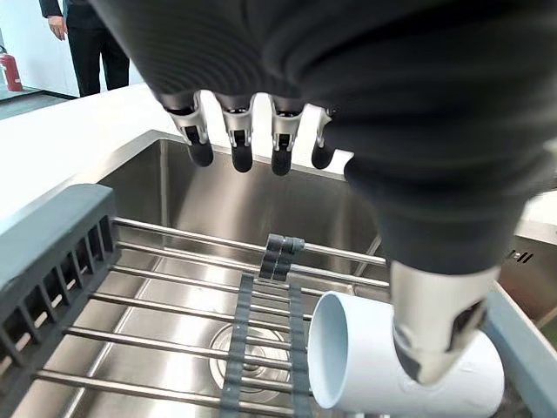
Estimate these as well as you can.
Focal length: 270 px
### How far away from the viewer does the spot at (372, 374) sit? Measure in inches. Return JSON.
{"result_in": 6.3}

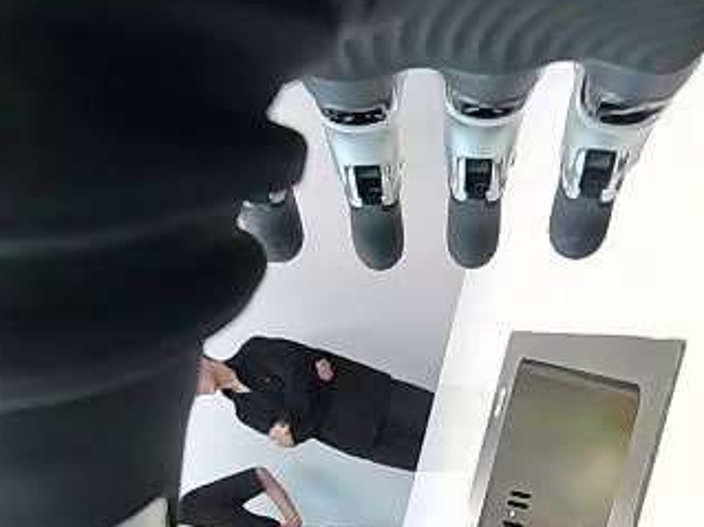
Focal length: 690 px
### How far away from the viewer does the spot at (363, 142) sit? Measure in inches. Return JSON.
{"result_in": 5.4}

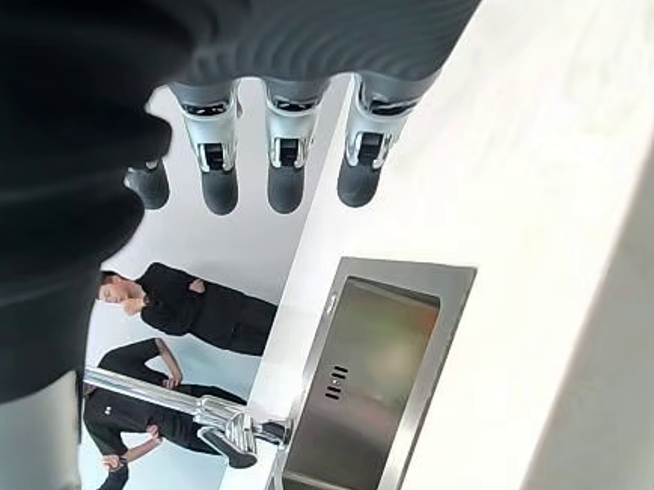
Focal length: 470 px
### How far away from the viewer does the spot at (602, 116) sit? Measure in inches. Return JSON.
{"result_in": 10.4}

